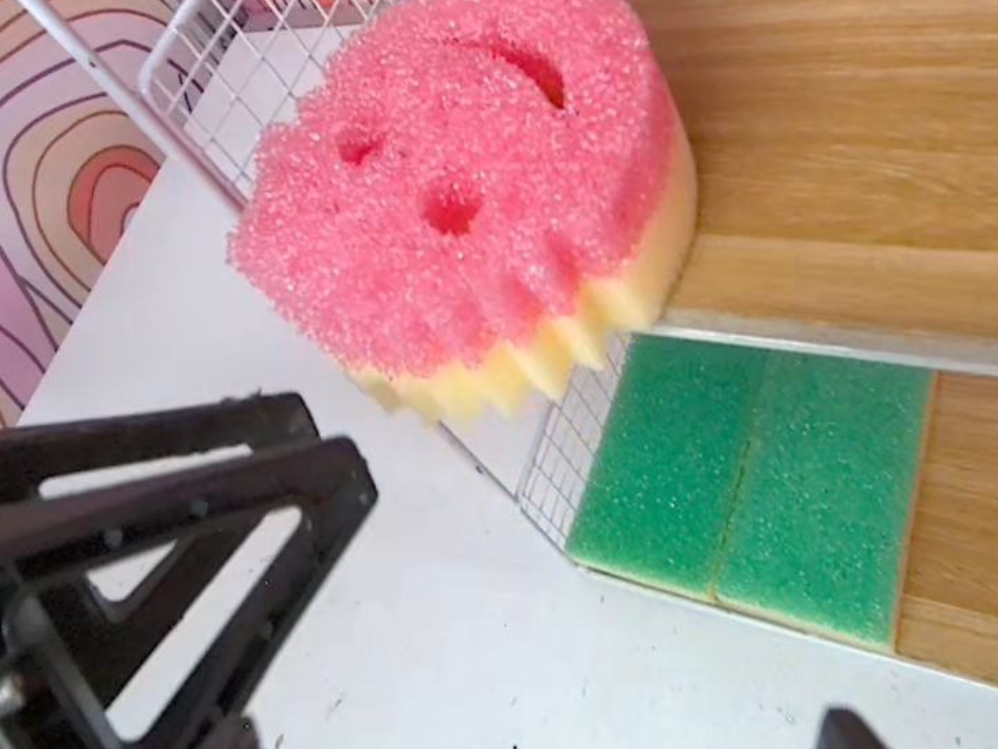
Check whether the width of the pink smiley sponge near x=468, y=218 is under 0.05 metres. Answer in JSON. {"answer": false}
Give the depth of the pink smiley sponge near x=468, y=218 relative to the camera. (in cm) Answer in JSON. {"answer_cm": 20.7}
